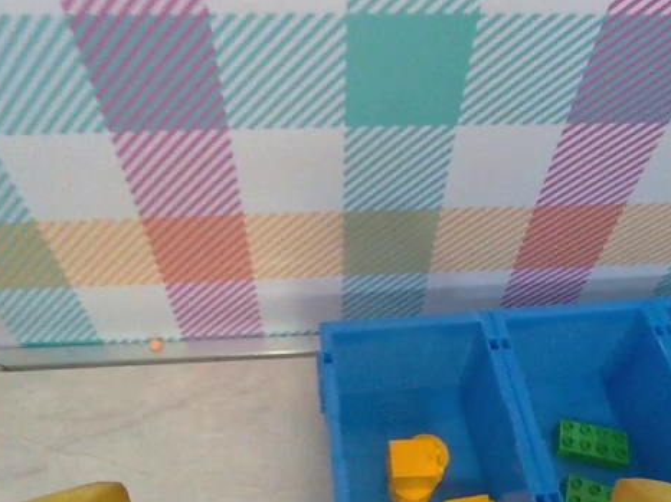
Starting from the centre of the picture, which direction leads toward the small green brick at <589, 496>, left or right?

right

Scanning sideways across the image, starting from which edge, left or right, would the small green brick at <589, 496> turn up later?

left

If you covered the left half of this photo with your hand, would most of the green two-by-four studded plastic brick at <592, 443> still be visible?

yes

